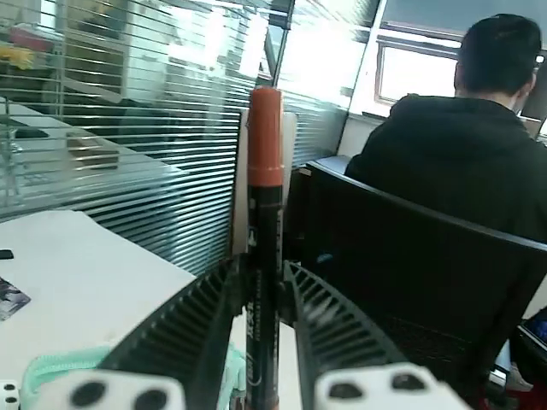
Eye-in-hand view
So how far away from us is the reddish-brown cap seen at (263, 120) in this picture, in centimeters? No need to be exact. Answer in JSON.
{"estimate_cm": 11}
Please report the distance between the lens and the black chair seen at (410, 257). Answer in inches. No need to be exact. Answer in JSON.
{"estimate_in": 28}
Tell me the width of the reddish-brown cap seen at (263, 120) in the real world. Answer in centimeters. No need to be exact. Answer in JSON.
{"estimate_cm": 1}
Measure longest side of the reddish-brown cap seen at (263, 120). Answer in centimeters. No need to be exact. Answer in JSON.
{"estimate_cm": 3}
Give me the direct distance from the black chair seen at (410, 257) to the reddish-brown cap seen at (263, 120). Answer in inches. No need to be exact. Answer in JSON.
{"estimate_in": 26}
